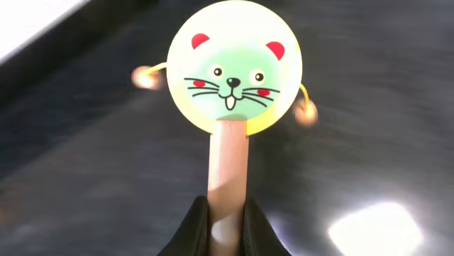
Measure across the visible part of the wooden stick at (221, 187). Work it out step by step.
Real span ≈ 1.4 cm
Opposite edges: (207, 187), (245, 189)
Span in the image = sqrt((245 - 207)^2 + (189 - 187)^2) = 38 px
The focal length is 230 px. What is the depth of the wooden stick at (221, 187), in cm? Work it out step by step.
Distance from the camera = focal length * real span / span in the image = 230 * 1.4 / 38 = 8.5 cm
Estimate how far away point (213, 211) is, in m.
0.084
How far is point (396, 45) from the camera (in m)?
0.190
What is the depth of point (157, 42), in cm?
24.7
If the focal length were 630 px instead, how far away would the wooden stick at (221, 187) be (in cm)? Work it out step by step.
Distance from the camera = focal length * real span / span in the image = 630 * 1.4 / 38 = 23.2 cm
